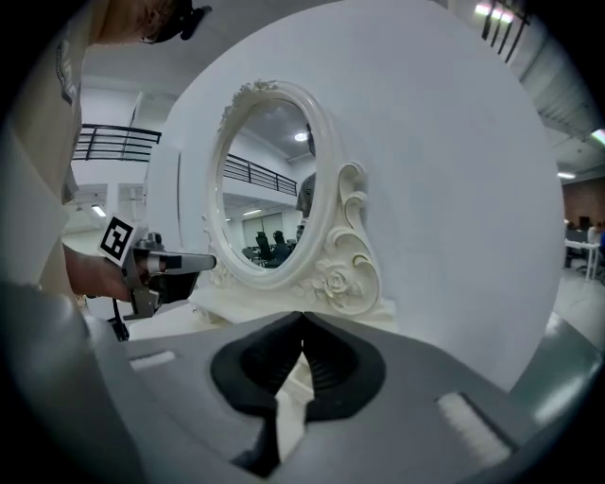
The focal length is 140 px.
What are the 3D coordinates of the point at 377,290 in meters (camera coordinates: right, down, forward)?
(0.152, 0.103, 0.265)

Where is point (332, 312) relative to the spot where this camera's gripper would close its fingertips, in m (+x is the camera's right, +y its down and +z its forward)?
(0.077, 0.121, 0.214)

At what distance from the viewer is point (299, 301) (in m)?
0.370

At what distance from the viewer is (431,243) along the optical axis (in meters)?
0.221

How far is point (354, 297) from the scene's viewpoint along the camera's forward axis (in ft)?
0.948

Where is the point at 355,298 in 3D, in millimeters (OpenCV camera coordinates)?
(115, 126, 288)

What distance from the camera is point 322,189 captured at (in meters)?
0.294

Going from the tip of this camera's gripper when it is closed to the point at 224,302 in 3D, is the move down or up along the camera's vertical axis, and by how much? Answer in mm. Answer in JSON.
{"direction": "down", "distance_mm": 161}

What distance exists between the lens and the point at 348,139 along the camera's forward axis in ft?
0.865

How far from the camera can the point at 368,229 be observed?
27.1cm

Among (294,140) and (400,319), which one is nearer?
(400,319)

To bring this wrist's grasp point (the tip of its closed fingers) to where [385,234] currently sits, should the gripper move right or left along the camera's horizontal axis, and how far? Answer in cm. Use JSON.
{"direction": "right", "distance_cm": 16.9}

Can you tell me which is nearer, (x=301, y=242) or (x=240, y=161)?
(x=301, y=242)

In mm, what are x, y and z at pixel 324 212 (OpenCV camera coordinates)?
(45, -60, 296)

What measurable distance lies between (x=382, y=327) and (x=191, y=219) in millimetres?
968

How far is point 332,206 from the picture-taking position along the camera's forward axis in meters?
0.287

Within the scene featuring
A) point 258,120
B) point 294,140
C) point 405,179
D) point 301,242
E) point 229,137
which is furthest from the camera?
point 229,137

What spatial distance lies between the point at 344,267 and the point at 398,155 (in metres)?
0.258

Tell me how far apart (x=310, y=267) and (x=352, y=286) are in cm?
10.5

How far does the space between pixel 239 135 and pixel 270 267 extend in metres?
0.542

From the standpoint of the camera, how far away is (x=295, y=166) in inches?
15.27

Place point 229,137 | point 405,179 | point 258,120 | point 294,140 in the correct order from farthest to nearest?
1. point 229,137
2. point 258,120
3. point 294,140
4. point 405,179

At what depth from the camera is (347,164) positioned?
0.255 metres

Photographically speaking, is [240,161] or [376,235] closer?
[376,235]

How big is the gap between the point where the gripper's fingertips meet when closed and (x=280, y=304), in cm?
32.8

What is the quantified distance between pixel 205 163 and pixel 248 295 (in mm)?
626

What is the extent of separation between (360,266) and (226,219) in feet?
1.781
